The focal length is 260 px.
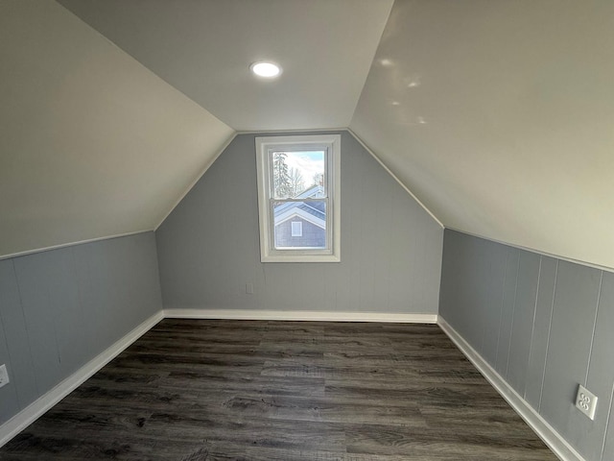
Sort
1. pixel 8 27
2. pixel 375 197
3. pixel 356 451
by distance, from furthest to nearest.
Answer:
pixel 375 197 → pixel 356 451 → pixel 8 27

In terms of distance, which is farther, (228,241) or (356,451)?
(228,241)

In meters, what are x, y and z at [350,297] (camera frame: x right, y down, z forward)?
(0.48, 0.74, 2.88)

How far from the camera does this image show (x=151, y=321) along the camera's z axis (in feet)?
9.33

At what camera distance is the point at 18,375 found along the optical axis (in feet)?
5.20

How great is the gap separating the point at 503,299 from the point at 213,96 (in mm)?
2443

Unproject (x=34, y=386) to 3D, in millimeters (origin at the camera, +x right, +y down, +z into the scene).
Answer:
(-1759, 1005, 1673)

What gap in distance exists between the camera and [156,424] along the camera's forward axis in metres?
1.62

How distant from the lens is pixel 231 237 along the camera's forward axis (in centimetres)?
287

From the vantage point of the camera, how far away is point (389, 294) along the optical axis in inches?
112

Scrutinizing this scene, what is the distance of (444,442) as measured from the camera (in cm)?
149

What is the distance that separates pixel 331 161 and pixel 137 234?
2144 mm

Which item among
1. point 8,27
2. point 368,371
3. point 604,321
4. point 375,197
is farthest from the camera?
point 375,197

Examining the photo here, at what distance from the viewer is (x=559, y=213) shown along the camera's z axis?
3.64 ft

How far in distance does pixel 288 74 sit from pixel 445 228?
2.16 meters

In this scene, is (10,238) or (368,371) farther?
(368,371)

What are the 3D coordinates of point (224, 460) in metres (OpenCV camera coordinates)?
(-0.44, 1.23, 1.39)

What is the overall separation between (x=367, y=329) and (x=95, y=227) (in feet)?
8.61

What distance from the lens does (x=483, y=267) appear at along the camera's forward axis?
6.86 ft

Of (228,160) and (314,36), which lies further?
(228,160)

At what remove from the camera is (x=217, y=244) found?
114 inches

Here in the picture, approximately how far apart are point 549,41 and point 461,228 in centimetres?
196

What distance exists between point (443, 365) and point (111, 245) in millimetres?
3049
